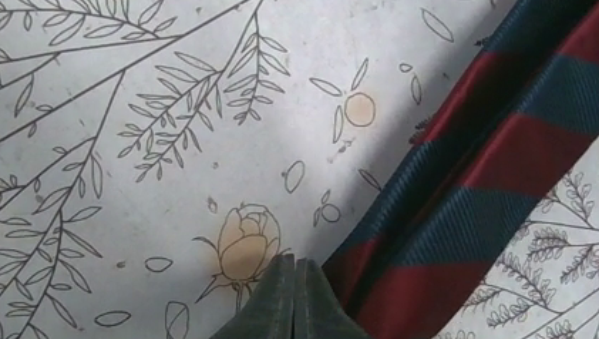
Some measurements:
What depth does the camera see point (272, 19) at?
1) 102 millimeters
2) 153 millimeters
2)
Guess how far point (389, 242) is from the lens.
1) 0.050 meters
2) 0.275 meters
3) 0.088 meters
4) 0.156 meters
4)
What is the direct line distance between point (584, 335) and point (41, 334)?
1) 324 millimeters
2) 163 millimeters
2)
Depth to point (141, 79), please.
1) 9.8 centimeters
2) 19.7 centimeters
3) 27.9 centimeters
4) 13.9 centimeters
4)
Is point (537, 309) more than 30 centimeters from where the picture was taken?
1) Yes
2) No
2)
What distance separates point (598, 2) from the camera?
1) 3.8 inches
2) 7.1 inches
2)
